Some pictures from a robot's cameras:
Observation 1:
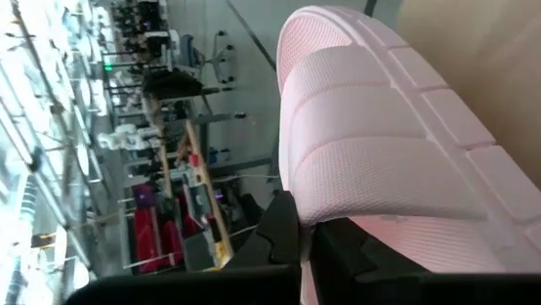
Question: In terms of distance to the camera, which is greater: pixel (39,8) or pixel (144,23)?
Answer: pixel (144,23)

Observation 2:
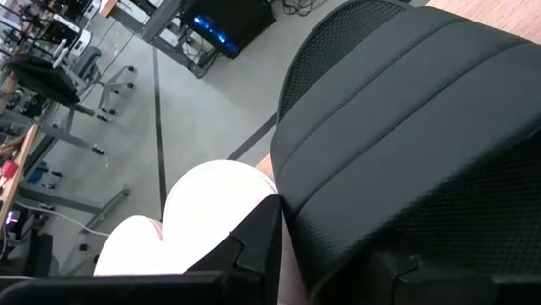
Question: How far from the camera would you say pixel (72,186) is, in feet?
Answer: about 11.7 feet

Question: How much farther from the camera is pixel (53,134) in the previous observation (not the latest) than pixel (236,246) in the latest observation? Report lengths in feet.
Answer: 14.6 feet

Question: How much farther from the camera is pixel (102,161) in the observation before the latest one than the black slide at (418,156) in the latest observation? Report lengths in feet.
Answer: 15.7 feet

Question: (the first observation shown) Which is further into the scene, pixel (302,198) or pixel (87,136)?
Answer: pixel (87,136)

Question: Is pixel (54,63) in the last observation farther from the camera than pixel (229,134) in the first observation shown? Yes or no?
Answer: no

